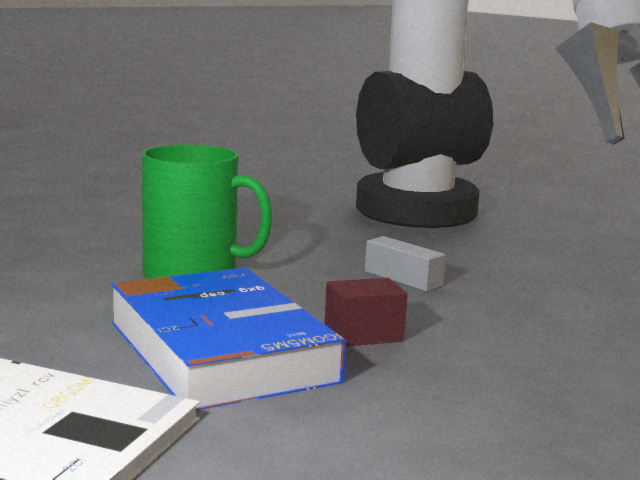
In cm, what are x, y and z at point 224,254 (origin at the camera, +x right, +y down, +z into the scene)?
(-8.6, 1.3, 87.3)

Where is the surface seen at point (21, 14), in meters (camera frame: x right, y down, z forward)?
(-1.221, -0.922, 3.969)

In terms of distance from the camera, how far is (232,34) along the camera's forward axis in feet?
11.430

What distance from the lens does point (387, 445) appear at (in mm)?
599

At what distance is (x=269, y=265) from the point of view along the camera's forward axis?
0.933m

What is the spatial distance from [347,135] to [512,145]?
0.274 m

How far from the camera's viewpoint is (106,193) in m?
1.175

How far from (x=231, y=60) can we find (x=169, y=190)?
1.876 m

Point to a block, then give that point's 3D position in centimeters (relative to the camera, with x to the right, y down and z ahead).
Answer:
(405,263), at (7.8, 2.2, 88.8)

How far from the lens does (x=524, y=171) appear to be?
4.621 ft

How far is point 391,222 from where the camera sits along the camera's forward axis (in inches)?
43.04

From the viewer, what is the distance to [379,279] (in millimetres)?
780

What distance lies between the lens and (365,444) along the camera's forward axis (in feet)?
1.965

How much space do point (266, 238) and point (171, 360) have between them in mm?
237

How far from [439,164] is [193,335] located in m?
0.507

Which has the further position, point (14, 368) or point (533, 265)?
point (533, 265)

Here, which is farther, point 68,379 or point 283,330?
point 283,330

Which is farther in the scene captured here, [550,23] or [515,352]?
[550,23]
